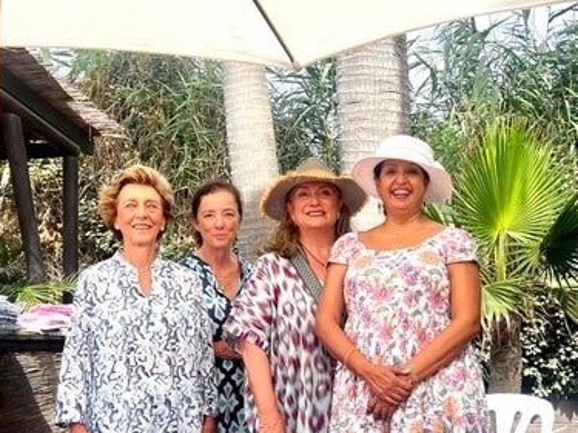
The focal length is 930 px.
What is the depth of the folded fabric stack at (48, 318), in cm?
559.4
